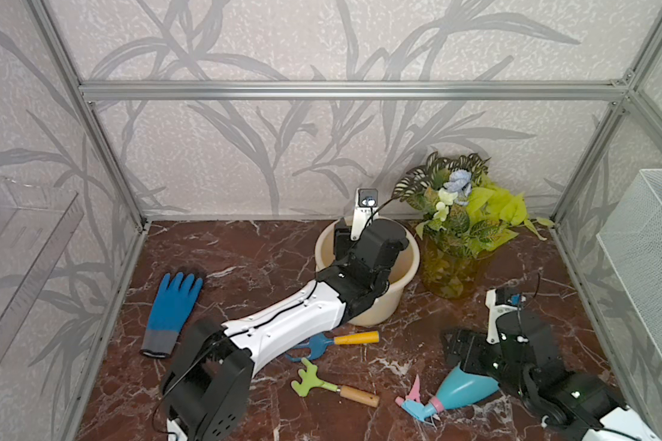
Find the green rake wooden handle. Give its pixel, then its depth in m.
(310, 378), 0.929 m
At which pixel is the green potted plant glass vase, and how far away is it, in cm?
(465, 216), 93.8 cm
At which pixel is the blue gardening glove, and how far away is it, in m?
(173, 302), 1.045 m
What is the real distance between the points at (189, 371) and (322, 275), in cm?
23.4
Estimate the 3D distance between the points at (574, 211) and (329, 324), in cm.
92.2
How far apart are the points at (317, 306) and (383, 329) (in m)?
0.44
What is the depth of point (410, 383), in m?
0.92
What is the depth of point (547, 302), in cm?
106.2
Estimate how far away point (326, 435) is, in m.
0.86
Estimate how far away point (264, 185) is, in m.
1.19
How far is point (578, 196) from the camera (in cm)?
116.8
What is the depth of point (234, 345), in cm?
51.3
